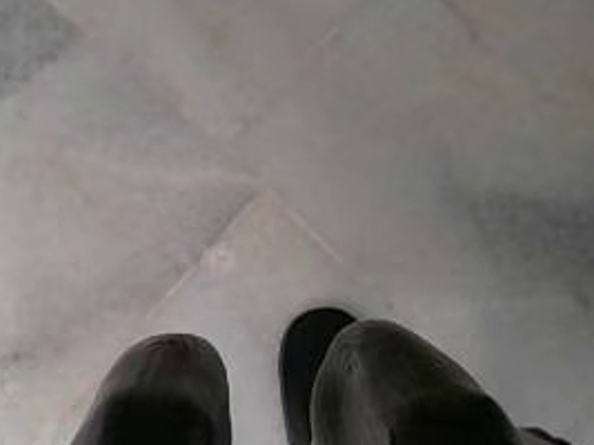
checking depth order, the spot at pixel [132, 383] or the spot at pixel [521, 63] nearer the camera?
the spot at pixel [132, 383]
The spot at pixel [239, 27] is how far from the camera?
approx. 67.4 centimeters
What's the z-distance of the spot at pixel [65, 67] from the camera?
approx. 67.3 centimeters
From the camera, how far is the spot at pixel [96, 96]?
approx. 67.1 centimeters
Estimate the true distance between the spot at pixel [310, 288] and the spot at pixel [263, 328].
approx. 4.4 centimeters
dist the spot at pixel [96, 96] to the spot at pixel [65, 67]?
approx. 3.3 centimeters
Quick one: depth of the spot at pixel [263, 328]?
approx. 65.3 centimeters
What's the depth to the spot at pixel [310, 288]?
approx. 65.5 centimeters
